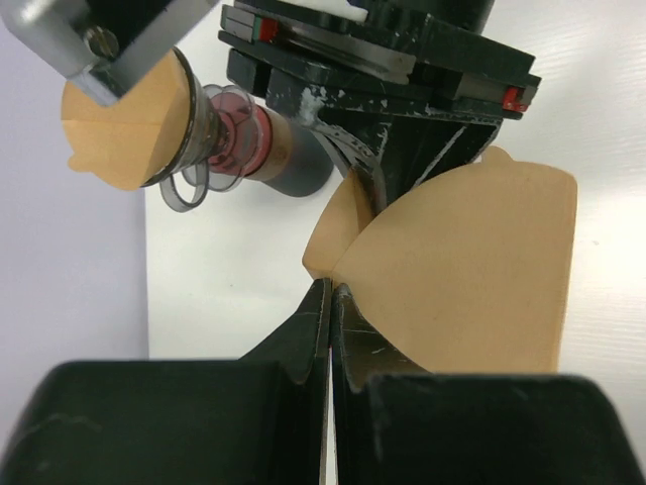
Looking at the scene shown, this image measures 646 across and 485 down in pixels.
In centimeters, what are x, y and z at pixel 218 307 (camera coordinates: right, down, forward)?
(-14.8, 8.7, 53.4)

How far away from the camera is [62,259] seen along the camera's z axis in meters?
0.51

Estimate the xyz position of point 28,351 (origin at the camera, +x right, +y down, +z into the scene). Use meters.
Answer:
(-0.363, 0.131, 0.473)

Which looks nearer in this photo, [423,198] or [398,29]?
[398,29]

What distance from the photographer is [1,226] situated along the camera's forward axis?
453mm

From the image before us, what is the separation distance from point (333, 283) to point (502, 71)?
0.09 meters

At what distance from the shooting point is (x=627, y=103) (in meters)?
0.31

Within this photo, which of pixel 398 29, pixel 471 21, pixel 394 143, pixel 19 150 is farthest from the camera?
pixel 19 150

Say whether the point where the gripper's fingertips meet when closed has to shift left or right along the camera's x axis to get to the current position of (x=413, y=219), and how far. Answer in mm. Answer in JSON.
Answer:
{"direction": "right", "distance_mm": 34}

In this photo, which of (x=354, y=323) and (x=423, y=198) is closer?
(x=354, y=323)

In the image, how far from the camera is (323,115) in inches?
4.34

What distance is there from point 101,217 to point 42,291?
0.406 feet

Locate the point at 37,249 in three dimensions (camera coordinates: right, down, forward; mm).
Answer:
(-361, 7, 485)

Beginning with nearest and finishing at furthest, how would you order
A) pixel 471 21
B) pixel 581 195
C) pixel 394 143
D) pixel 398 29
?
1. pixel 398 29
2. pixel 471 21
3. pixel 394 143
4. pixel 581 195

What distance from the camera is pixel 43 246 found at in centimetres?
49.1

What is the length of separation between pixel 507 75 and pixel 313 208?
0.34 meters

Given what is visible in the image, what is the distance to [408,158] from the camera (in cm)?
16.3

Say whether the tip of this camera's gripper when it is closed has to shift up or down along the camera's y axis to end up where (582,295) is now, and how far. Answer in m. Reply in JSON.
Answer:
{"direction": "down", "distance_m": 0.025}

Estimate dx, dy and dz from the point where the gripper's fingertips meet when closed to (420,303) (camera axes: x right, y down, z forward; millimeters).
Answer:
(35, 5, 6)

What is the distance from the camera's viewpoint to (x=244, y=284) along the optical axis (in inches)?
20.11

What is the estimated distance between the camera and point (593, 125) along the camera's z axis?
1.064 feet

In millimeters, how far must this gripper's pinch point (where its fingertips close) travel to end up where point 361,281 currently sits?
14

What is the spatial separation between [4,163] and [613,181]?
0.63m

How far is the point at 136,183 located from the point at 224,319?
0.985 feet

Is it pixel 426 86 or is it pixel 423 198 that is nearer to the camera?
pixel 426 86

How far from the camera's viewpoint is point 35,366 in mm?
479

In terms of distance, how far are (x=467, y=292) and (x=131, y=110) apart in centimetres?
24.0
